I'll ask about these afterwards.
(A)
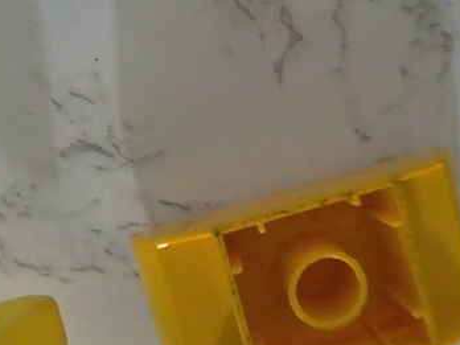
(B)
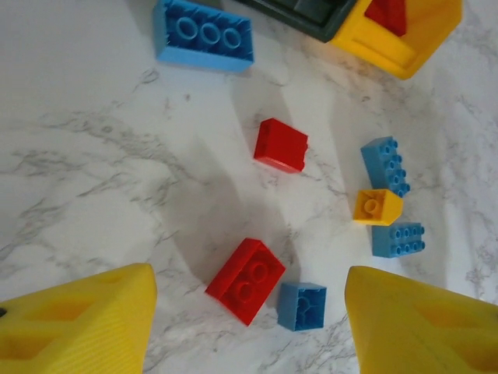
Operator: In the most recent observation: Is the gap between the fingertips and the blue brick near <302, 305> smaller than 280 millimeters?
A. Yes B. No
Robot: A
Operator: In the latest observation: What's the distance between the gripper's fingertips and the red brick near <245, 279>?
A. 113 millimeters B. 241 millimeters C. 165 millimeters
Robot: A
